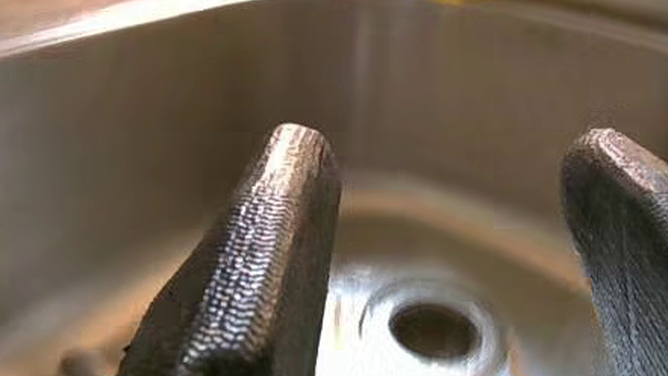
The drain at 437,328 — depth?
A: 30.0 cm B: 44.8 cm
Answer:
B
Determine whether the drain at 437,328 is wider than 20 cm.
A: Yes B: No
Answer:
B
